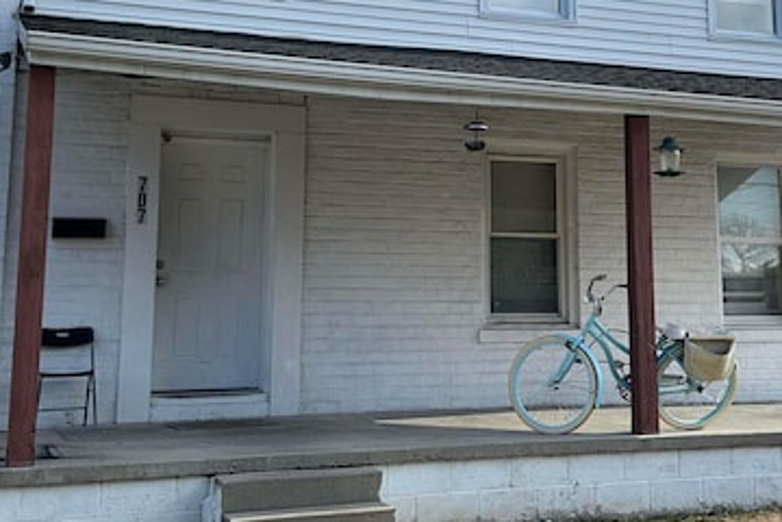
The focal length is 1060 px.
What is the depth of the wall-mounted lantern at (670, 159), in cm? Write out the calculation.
Opposite edges: (669, 135), (669, 178)
Real span: about 35.5 cm
Span in the image = 178 - 135 = 43 px
Depth = focal length * real span / span in the image = 1060 * 35.5 / 43 = 875.1 cm
